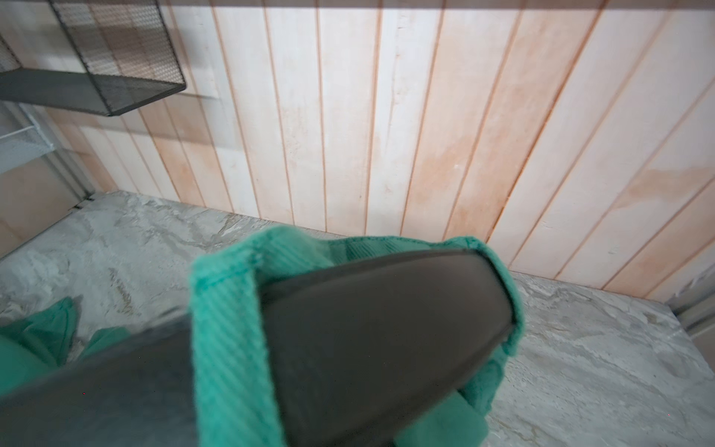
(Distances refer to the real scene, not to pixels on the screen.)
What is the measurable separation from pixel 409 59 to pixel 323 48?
11.3 centimetres

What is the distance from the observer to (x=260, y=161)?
458mm

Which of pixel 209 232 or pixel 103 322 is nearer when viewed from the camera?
pixel 103 322

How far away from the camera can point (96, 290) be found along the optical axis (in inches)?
16.39

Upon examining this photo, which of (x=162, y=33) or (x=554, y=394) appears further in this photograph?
(x=162, y=33)

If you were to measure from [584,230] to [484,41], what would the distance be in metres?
0.273

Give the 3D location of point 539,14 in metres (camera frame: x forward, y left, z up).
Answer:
(0.246, -0.194, 0.189)

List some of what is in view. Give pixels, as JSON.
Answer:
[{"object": "belt", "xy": [387, 329]}]

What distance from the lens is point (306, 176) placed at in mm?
453

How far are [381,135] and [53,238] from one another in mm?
679

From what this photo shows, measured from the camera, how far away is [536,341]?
1.109 ft

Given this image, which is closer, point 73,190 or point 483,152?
point 483,152

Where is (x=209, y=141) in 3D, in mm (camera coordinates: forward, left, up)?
(455, 244, 134)

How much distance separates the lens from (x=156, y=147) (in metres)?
0.496

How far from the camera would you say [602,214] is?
324mm

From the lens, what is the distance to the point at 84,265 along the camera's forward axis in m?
0.455

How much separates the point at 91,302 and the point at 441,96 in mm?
597

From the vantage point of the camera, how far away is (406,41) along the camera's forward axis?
29.5 centimetres
